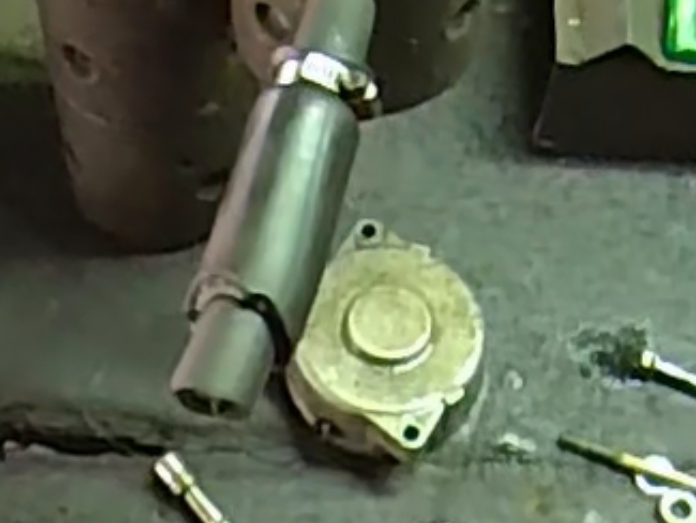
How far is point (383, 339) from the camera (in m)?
0.534
